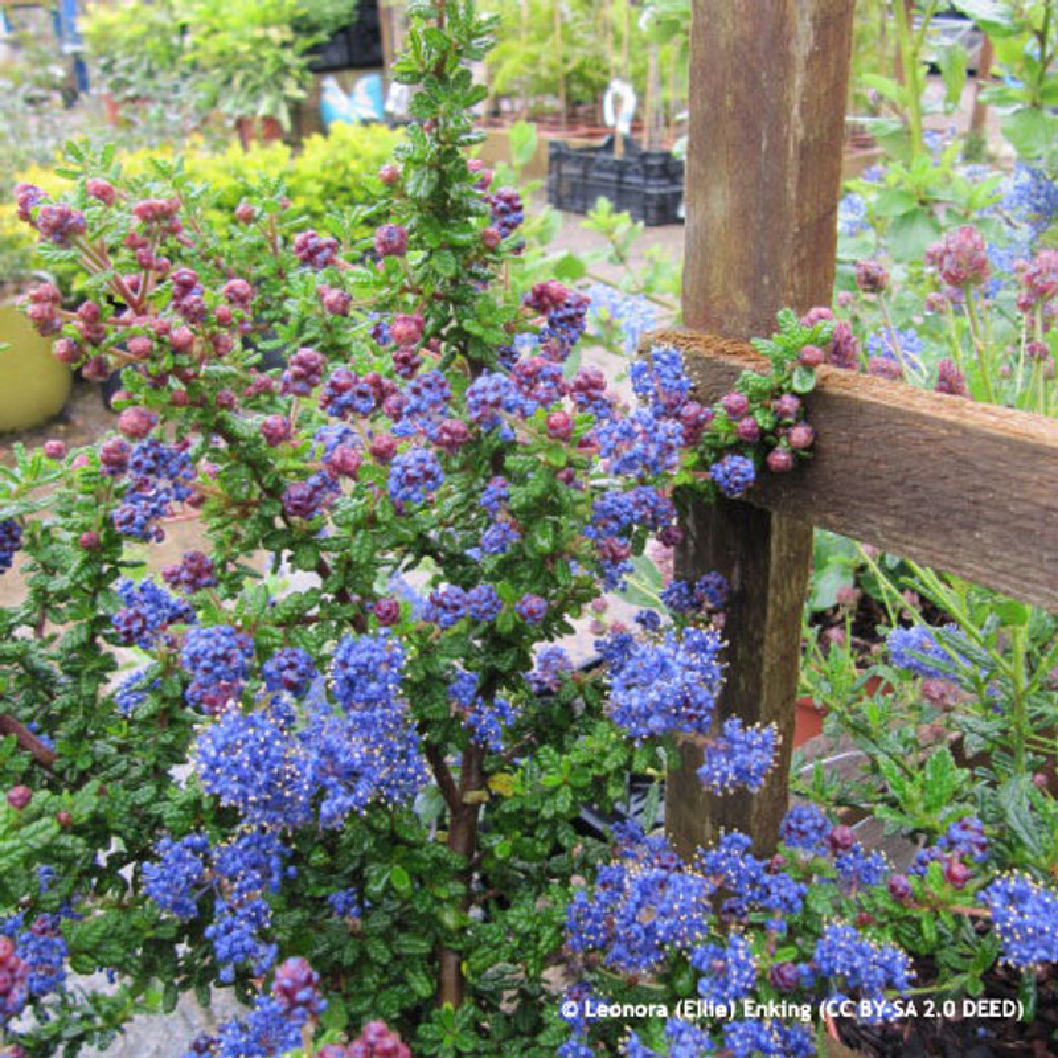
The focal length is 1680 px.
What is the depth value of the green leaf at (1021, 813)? 87.2 centimeters
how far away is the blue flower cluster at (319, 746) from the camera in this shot 78.5 centimeters
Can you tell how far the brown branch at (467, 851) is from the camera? 89.7 centimeters
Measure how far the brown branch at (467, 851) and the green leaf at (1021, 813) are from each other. 29.1 centimeters
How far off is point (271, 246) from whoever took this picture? 91.5 centimeters
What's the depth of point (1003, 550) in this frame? 75.9 centimeters
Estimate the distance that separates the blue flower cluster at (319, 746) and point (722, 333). 29.1 centimeters
